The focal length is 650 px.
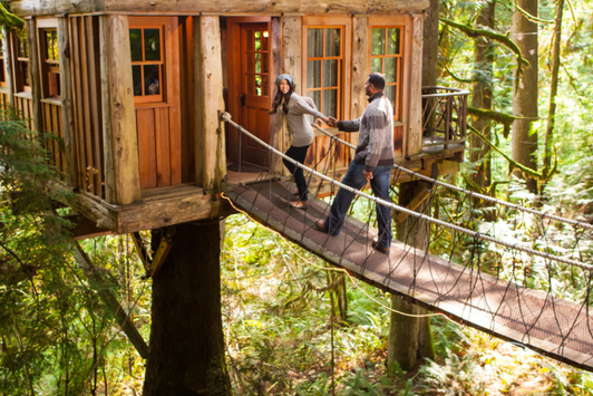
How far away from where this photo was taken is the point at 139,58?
22.7 feet

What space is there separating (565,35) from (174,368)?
54.7ft

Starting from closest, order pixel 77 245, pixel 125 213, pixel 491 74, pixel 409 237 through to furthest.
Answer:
pixel 125 213 → pixel 77 245 → pixel 409 237 → pixel 491 74

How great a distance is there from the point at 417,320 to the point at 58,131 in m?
6.26

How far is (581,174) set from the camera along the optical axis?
16.2 m

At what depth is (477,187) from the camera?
12.2 meters

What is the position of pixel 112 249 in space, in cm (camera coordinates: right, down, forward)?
(-390, 108, 1371)

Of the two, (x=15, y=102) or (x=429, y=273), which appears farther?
(x=15, y=102)

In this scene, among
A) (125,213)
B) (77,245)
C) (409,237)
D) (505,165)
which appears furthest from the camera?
(505,165)

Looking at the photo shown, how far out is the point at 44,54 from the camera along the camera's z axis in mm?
7913

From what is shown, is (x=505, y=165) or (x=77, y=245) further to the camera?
(x=505, y=165)

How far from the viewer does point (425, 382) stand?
10287 mm

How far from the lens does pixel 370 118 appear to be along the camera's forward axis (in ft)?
21.5

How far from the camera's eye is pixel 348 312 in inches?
511

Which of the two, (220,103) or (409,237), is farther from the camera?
(409,237)

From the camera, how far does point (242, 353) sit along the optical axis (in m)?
11.1

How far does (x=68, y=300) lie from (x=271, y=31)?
374 cm

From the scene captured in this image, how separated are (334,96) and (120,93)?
3021 mm

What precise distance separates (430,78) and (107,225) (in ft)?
17.1

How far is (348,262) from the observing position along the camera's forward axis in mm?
6472

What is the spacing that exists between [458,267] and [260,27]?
4047 millimetres

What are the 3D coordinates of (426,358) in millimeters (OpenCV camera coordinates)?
(2030, 2508, 10445)

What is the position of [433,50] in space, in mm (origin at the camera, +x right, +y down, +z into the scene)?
(1954, -2111, 9315)
